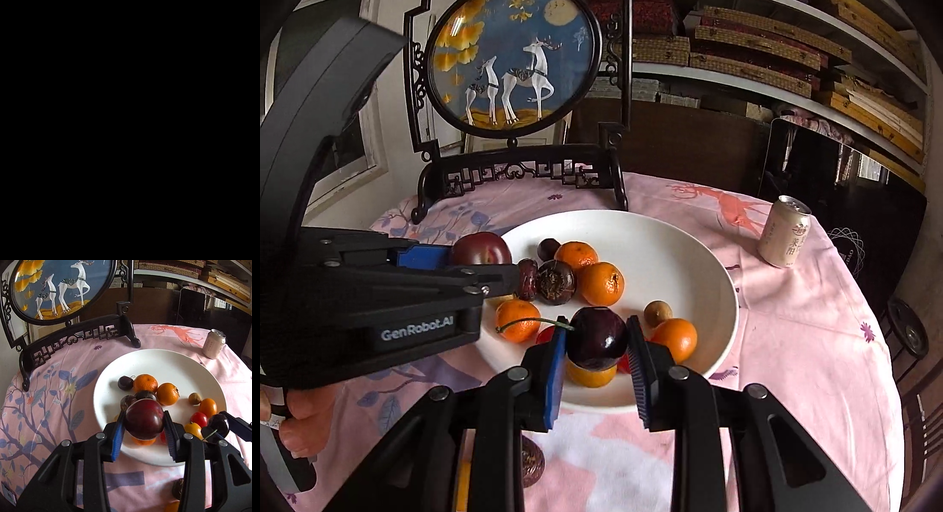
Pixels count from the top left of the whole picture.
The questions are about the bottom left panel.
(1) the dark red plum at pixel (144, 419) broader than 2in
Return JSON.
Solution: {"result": false}
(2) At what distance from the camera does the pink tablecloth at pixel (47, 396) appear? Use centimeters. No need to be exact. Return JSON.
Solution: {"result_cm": 21}
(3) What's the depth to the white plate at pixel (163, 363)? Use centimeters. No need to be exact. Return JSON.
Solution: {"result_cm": 29}
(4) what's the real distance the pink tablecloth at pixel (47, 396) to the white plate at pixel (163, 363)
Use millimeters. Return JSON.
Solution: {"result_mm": 299}
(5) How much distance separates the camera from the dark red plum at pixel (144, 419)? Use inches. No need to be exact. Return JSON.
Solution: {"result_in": 4}
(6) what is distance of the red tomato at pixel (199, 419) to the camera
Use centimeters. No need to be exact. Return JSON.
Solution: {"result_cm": 17}
